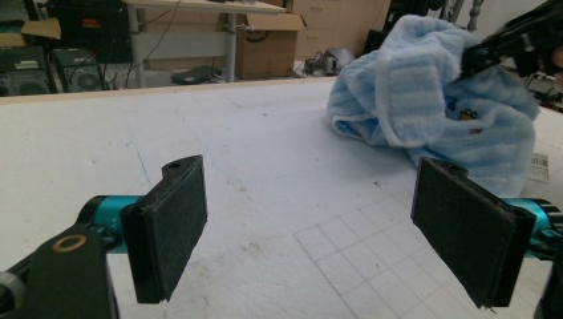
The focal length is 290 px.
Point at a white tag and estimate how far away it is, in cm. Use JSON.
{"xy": [538, 174], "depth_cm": 30.2}
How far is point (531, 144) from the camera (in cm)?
25.4
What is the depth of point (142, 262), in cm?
6.6
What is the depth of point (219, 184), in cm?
22.3
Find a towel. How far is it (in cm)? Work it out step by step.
Pixel: (401, 105)
Edges: (354, 62), (534, 133)
Apparent size = sqrt((534 - 354)**2 + (133 - 62)**2) = 193 px
True size ~ 17.4 cm
Depth = focal length * true size / apparent size = 290 * 17.4 / 193 = 26.1 cm
